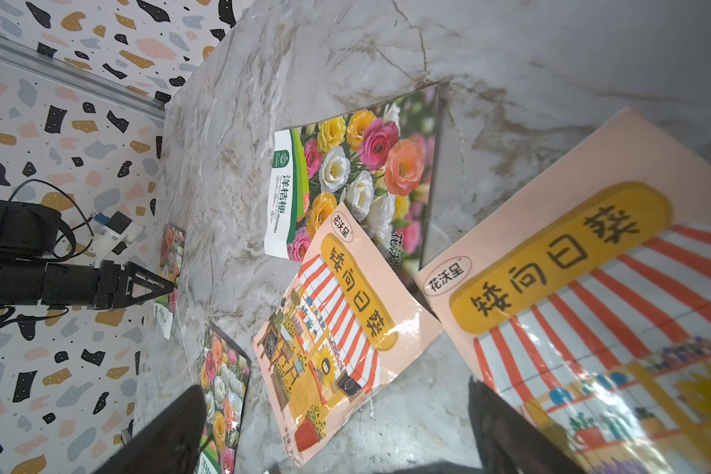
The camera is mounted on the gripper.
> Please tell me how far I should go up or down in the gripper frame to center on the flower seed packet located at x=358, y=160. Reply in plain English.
In gripper coordinates, the vertical correction needed to align with the flower seed packet located at x=358, y=160 is 4.7 cm up.
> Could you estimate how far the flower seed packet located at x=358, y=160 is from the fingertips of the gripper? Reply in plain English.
The flower seed packet located at x=358, y=160 is 15.6 cm away.
